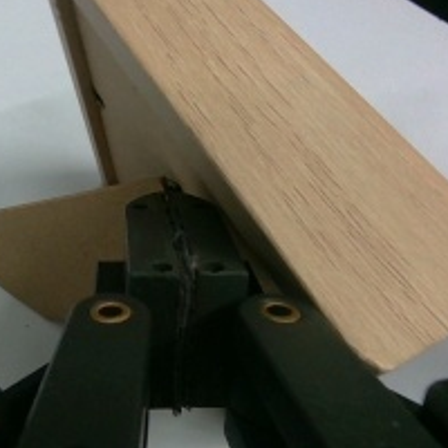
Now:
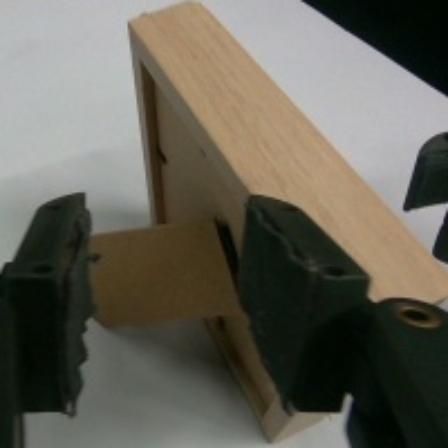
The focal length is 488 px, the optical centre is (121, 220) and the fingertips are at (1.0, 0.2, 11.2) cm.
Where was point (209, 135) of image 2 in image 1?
[138, 57]
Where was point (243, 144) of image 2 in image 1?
[185, 64]
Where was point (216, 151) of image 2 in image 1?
[149, 80]
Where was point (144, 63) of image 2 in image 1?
out of view
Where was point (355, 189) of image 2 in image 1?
[359, 118]
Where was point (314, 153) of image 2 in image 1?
[296, 75]
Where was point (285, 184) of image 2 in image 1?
[251, 119]
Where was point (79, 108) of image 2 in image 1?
[18, 50]
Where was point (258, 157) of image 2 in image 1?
[210, 83]
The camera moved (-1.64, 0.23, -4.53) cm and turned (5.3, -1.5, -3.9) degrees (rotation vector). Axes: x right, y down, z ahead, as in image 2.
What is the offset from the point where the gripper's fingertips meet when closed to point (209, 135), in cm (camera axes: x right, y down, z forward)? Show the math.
Same point in image 1: (138, 57)
Lens distortion: small
Corrected for the turn = (138, 57) rotated by (-5.3, 1.5, 3.9) degrees = (159, 107)
Parallax in x = 159 - 209 = -50 px
Pixels from centre = 159 - 121 = 38 px
Depth = (focal length * move right - pixels from centre * move ahead) / parallax = (488 * (-1.64) - 38 * (-4.53)) / (-50) = (-800.32 - (-172.14)) / (-50) = -628.18 / (-50) = 12.6 cm
Right of the camera = (x - centre x) * depth / focal length = (209 - 121) * 12.6 / 488 = 2.3 cm
Down from the camera = (y - centre y) * depth / focal length = (135 - 220) * 12.6 / 488 = -2.2 cm
From the fingertips = (right, down, depth) - fingertips = (2.3, -2.2, 12.6) - (1.0, 0.2, 11.2) = (1.3, -2.4, 1.4) cm
Would the fingertips close on that exact spot? no
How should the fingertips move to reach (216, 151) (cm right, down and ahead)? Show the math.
Same point in image 1: (149, 80)
Lens distortion: small
Corrected for the turn = (149, 80) rotated by (-5.3, 1.5, 3.9) degrees = (169, 130)
Parallax in x = 169 - 216 = -47 px
Pixels from centre = 169 - 121 = 48 px
Depth = (focal length * move right - pixels from centre * move ahead) / parallax = (488 * (-1.64) - 48 * (-4.53)) / (-47) = (-800.32 - (-217.44)) / (-47) = -582.88 / (-47) = 12.4 cm
Right of the camera = (x - centre x) * depth / focal length = (216 - 121) * 12.4 / 488 = 2.4 cm
Down from the camera = (y - centre y) * depth / focal length = (151 - 220) * 12.4 / 488 = -1.8 cm
From the fingertips = (right, down, depth) - fingertips = (2.4, -1.8, 12.4) - (1.0, 0.2, 11.2) = (1.4, -2.0, 1.2) cm
Would the fingertips close on that exact spot? no
